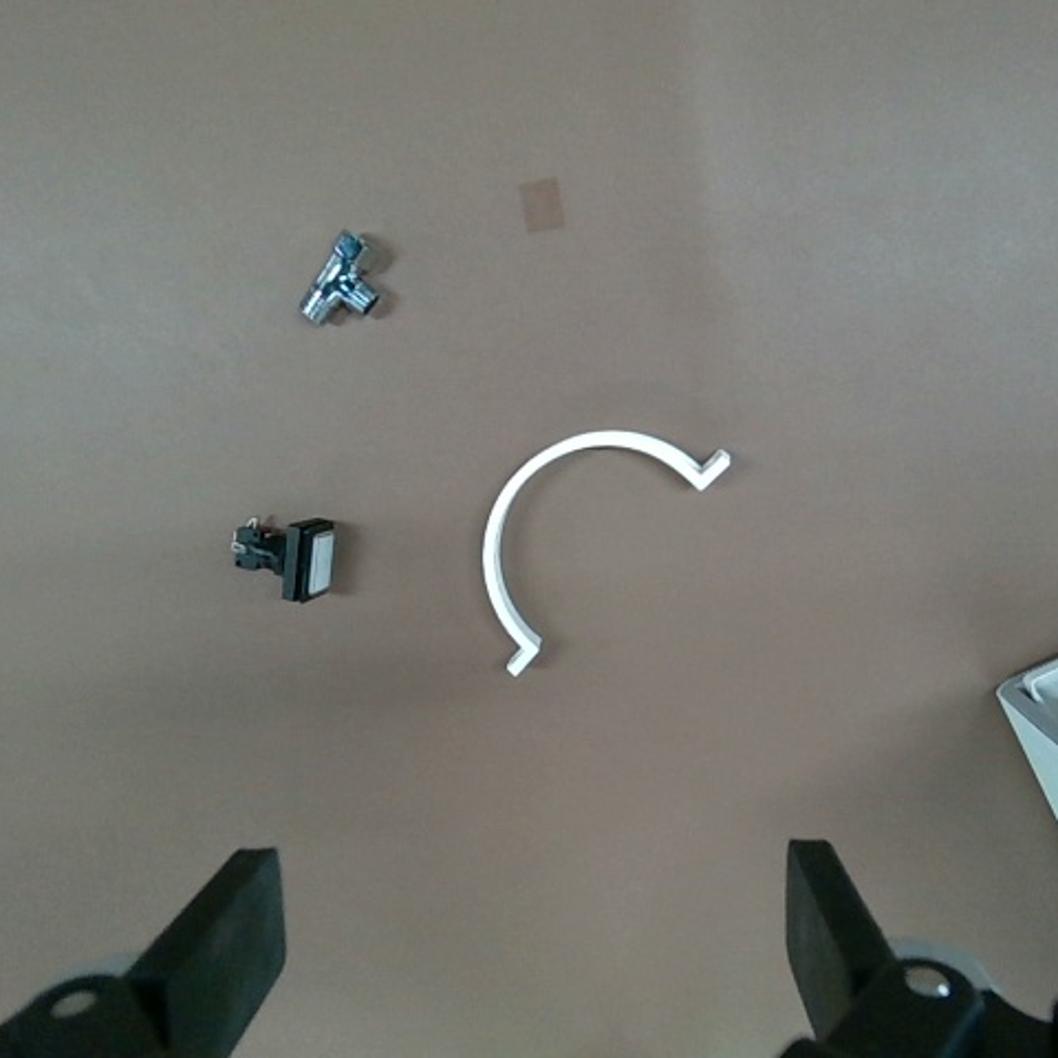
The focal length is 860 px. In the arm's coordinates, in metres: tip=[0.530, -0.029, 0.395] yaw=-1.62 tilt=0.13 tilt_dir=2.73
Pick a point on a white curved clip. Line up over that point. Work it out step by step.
White curved clip: pixel (702, 474)
Going straight down, the gripper lands at: (606, 502)
Error right in the picture ≈ 0.061 m
Error up in the picture ≈ 0.019 m
Picture right, in the arm's axes = (cos(yaw), sin(yaw)) = (cos(-1.62), sin(-1.62)) = (-0.049, -0.999)
Picture up, in the arm's axes = (-sin(yaw), cos(yaw)) = (0.999, -0.049)
Move = error right × picture right + error up × picture up = 0.061 × (-0.049, -0.999) + 0.019 × (0.999, -0.049) = (0.016, -0.062) m
New position = tip + move = (0.530, -0.029) + (0.016, -0.062) = (0.546, -0.091) m
Distance to move = √(0.016² + (-0.062)²) = 0.064 m
Lined up already (within 0.02 m)? 0.064 ≥ 0.02, so no
